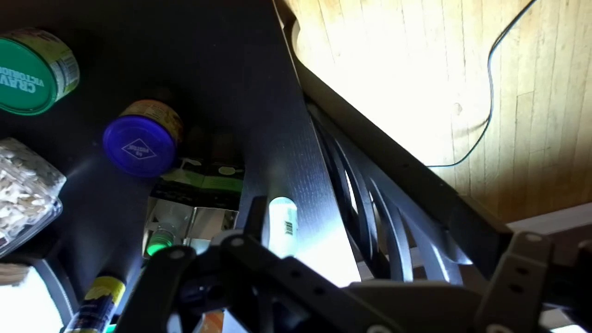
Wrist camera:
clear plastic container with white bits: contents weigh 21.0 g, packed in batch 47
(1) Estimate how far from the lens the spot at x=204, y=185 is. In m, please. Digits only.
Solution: 0.46
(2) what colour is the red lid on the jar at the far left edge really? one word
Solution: Green
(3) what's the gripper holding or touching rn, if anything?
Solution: It doesn't clearly appear to be holding anything, though a small white tube-like item is right next to it.
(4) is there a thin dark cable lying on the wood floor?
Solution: Yes, at the top right.
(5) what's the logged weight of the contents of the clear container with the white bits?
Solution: The contents are logged at 21.0 g.
